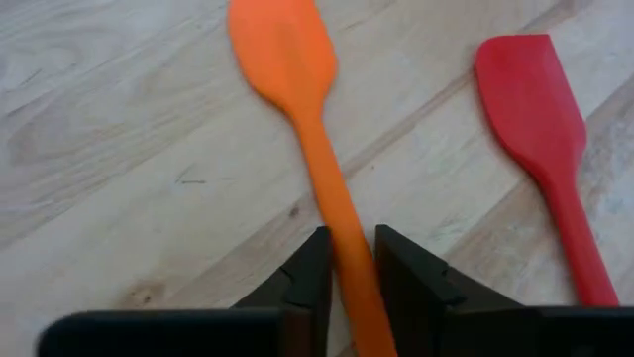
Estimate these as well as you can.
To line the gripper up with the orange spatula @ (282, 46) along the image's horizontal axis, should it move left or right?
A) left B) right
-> A) left
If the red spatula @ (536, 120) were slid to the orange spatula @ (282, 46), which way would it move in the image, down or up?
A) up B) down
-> A) up
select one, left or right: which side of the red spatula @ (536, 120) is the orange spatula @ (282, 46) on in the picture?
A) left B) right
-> A) left
